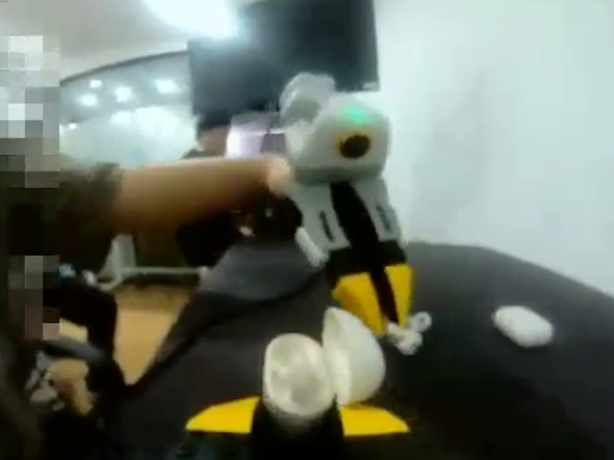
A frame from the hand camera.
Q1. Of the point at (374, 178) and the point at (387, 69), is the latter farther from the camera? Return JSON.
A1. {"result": true}

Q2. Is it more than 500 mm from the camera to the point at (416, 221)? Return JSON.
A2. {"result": true}

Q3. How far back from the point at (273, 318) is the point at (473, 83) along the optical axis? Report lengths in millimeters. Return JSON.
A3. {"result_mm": 514}

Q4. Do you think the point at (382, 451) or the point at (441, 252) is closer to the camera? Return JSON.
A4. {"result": "point at (382, 451)"}

